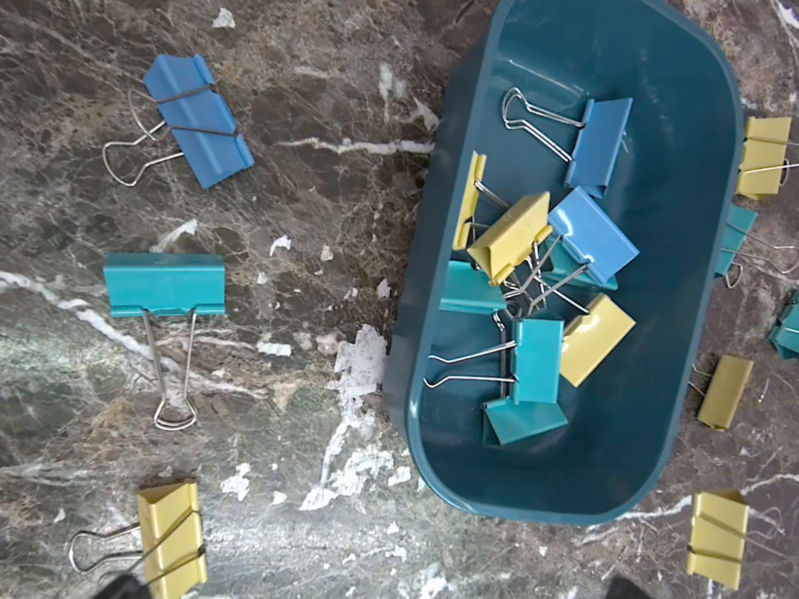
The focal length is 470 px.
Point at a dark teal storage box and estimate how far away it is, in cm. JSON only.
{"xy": [583, 35], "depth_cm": 24.8}
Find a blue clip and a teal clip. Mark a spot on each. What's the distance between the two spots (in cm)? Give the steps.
Blue clip: pixel (180, 82), depth ≈ 20.6 cm
Teal clip: pixel (157, 284), depth ≈ 21.3 cm
Offset in the image plane ≈ 8.4 cm
Depth offset = 21.3 - 20.6 = 0.7 cm
Straight-line distance = √(offset in the image plane² + depth offset²) = √(8.4² + 0.7²) = 8.4 cm
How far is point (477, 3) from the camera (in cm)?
26.4
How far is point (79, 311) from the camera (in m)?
0.21
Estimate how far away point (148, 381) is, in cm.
22.8
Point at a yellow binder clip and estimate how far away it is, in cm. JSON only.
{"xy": [763, 169], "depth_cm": 33.0}
